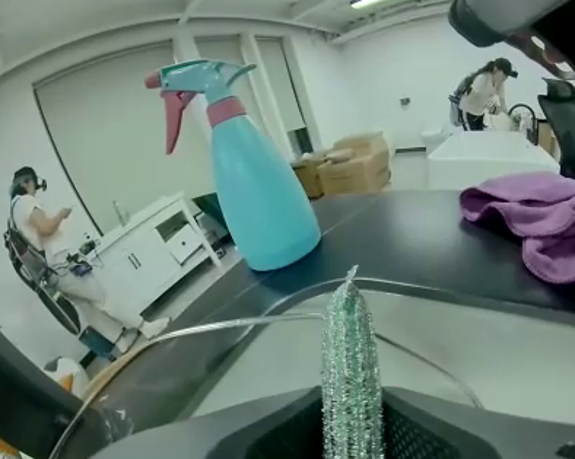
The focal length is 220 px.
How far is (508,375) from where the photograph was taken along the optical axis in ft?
0.193

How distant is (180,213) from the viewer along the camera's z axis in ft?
6.594

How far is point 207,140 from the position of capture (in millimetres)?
2761

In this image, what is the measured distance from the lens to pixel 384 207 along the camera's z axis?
0.245 metres

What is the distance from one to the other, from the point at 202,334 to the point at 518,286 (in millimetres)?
224

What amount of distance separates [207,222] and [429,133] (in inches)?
146.90

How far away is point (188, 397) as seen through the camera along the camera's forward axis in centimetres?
11.4

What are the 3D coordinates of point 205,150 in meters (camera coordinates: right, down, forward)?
(-1.000, -0.957, 2.747)

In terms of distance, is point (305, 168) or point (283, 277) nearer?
point (283, 277)

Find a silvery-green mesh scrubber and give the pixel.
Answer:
(355, 399)

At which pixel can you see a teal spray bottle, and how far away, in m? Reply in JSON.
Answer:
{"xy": [254, 187], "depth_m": 0.181}

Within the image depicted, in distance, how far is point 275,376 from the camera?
0.396ft

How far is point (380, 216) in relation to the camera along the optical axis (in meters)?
0.229

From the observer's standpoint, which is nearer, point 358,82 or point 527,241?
point 527,241

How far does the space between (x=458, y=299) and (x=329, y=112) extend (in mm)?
4396

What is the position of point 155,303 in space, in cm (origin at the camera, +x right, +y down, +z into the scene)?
(-127.3, 63.4, 196.9)

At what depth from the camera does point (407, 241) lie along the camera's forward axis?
0.559 ft

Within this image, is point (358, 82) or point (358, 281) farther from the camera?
point (358, 82)
